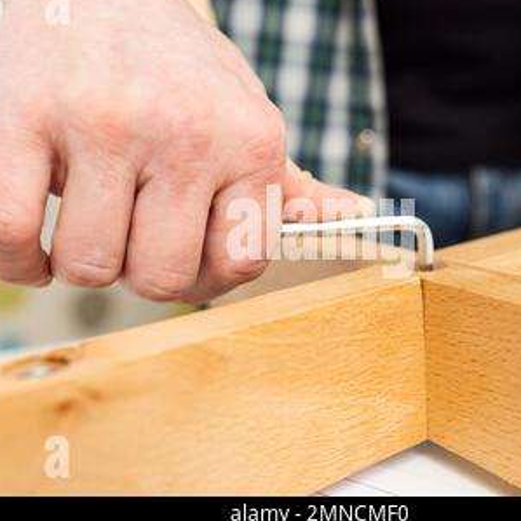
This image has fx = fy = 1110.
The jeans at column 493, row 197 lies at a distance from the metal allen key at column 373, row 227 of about 29.3 cm.
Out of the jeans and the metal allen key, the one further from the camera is the jeans.
